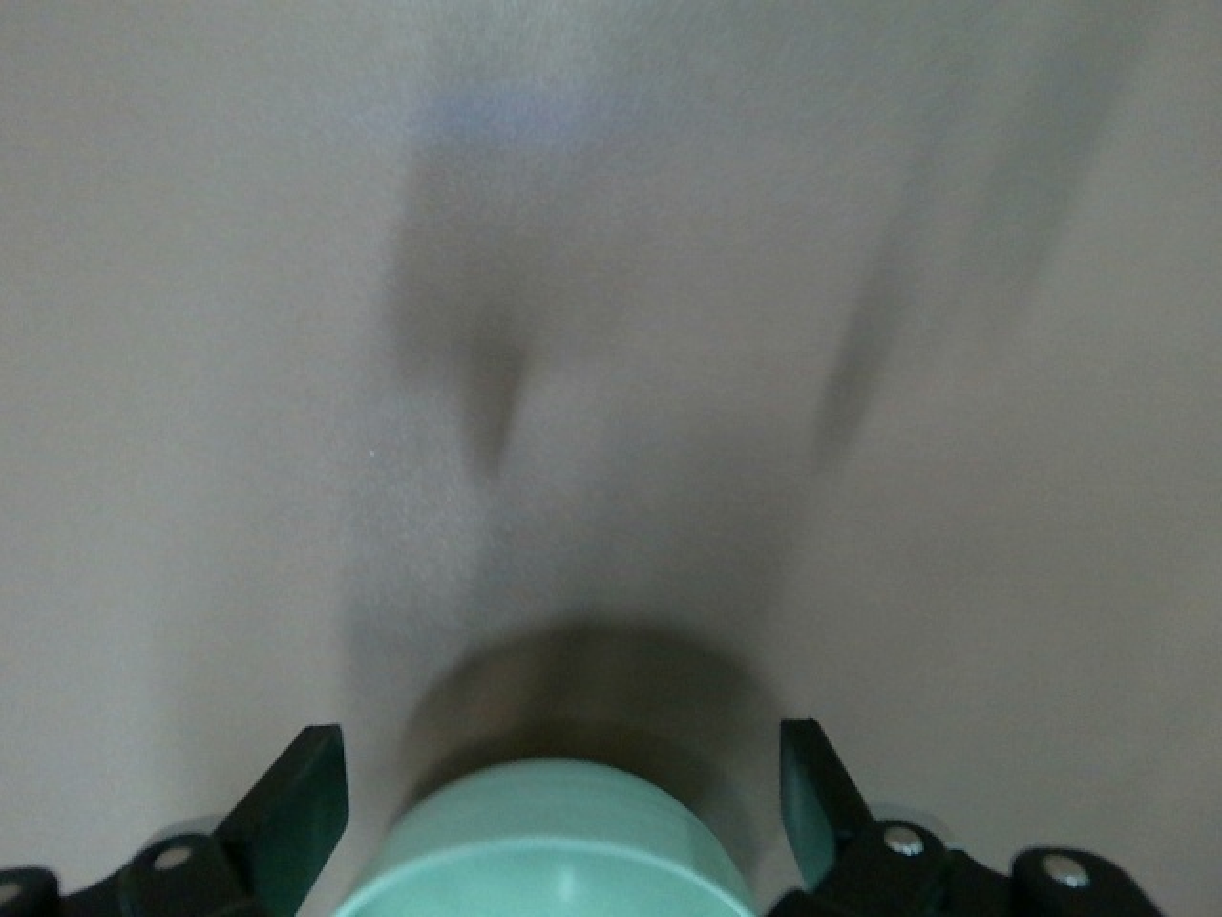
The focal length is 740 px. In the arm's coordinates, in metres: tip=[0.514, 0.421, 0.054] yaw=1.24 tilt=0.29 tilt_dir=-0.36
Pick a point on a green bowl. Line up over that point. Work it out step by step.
Green bowl: at (527, 839)
Going straight down, the gripper lands at: (577, 598)
Error right in the picture ~ -0.009 m
Error up in the picture ~ -0.022 m
Picture right, in the arm's axes = (cos(yaw), sin(yaw)) = (cos(1.24), sin(1.24)) = (0.325, 0.946)
Picture up, in the arm's axes = (-sin(yaw), cos(yaw)) = (-0.946, 0.325)
Move = error right * picture right + error up * picture up = -0.009 * (0.325, 0.946) + (-0.022) * (-0.946, 0.325) = (0.018, -0.016) m
Goal = tip + move = (0.514, 0.421) + (0.018, -0.016) = (0.532, 0.405) m
Distance to move = sqrt(0.018**2 + (-0.016)**2) = 0.024 m
Lined up already (within 0.02 m)? 0.024 >= 0.02, so no
